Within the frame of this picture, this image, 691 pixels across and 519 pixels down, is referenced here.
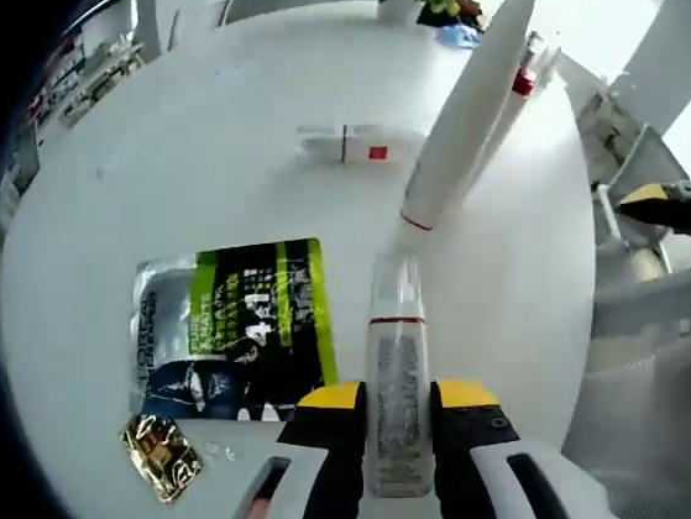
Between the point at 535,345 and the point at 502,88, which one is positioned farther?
the point at 535,345

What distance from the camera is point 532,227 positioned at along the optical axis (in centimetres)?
20.6

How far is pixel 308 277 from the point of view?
173 mm

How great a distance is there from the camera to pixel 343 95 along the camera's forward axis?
0.934ft

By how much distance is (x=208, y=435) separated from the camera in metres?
0.12

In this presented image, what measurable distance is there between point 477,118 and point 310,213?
140 mm

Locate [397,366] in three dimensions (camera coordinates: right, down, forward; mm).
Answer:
(22, 48, 108)

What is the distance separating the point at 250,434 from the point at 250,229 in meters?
0.14

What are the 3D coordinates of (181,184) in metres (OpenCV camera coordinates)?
(-0.161, -0.072, 0.209)

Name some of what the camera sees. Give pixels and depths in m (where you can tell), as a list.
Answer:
- gold foil packet (160,455)
- white table (190,152): 0.230 m
- small clear bottle (398,337)
- red-collared pump bottle (524,80): 0.094 m
- white tube (462,109): 0.080 m
- green-and-black sachet (234,325): 0.154 m

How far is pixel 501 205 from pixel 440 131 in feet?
0.53

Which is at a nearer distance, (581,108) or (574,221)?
(574,221)

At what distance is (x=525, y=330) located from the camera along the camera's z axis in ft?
0.52

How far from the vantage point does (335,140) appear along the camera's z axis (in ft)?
0.66

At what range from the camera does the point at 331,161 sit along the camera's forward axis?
8.83 inches

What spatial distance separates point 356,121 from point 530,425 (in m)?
0.33

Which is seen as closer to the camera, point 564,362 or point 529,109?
point 564,362

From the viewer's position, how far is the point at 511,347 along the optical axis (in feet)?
0.50
